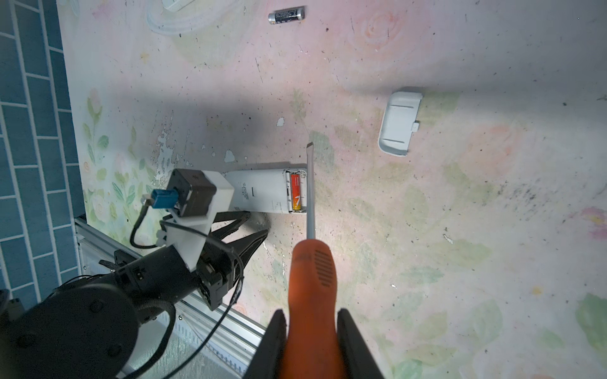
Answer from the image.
(1) how far away is the spot at column 125, row 174 from the camera in this shot
Solution: approx. 449 mm
(2) Estimate the distance between the camera and the spot at column 291, row 101.
Solution: approx. 264 mm
(3) Along the viewing direction, how far away is the spot at column 377, row 135?
Solution: approx. 230 mm
(4) What's the distance from my viewpoint to the spot at column 488, row 284?
Solution: approx. 212 mm
(5) Kindly provide the distance between the spot at column 488, row 284 and the spot at column 112, row 254.
Solution: approx. 742 mm
(6) Please report the distance between the lens and the spot at column 84, row 268.
Solution: approx. 614 mm
